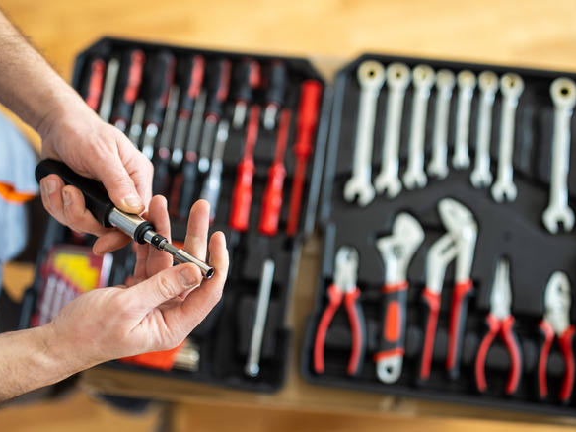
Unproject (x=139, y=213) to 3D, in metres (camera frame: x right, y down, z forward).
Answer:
(-0.16, 0.00, 0.58)

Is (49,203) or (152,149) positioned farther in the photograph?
(152,149)

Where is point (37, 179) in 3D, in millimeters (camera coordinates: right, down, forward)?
(-321, -48, 668)

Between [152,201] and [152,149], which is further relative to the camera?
[152,149]

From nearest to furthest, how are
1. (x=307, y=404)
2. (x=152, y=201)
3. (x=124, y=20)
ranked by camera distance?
(x=152, y=201), (x=307, y=404), (x=124, y=20)

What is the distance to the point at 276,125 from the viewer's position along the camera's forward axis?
0.99m

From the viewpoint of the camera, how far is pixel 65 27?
5.16 ft

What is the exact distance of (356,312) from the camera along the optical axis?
91 centimetres

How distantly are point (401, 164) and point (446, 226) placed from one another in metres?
0.14

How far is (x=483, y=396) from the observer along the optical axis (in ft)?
2.91

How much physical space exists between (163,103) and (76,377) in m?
0.52

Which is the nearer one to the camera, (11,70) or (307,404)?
(11,70)

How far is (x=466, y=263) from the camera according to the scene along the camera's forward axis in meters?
0.92

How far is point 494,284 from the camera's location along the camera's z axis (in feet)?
3.01

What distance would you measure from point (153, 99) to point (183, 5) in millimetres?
710

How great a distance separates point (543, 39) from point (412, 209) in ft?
2.86

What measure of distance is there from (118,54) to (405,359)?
0.78m

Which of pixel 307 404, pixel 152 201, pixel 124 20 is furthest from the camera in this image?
pixel 124 20

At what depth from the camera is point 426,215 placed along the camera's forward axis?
3.13ft

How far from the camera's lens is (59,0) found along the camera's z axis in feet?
5.24

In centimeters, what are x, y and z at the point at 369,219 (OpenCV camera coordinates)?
(14, 1, 95)

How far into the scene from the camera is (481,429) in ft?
4.29

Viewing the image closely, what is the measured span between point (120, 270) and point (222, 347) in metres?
0.21
